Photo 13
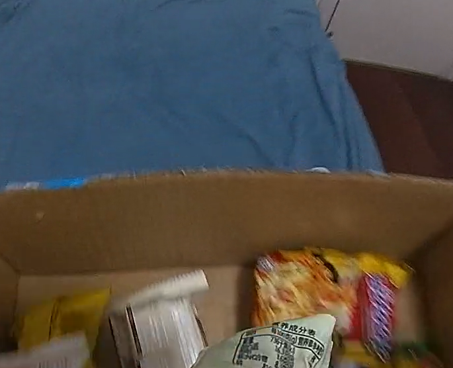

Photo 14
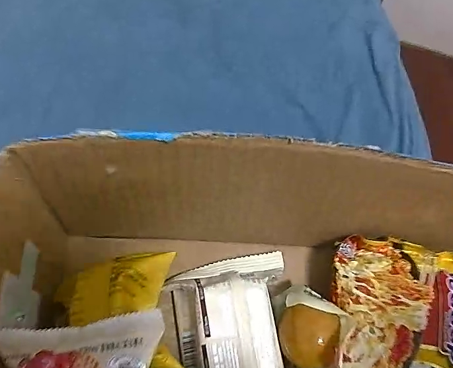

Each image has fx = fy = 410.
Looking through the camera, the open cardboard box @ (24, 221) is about 8 inches away.
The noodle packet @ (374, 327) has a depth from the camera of 8 inches.
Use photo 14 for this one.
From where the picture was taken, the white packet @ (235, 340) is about 8 inches away.
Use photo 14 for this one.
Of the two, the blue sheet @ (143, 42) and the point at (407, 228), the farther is the blue sheet @ (143, 42).
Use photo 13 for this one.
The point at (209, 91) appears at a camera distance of 33 inches.
